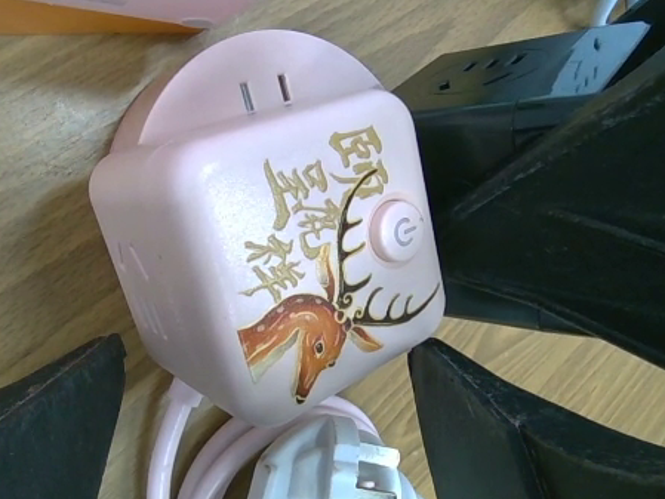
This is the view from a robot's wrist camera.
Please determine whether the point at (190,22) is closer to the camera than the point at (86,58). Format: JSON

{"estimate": true}

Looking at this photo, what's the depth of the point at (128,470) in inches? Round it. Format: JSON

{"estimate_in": 7}

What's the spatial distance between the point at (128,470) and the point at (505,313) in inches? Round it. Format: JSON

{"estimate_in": 5}

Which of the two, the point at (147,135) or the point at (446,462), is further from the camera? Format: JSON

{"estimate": "point at (147,135)"}

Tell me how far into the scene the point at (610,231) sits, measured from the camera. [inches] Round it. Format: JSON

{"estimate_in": 4}

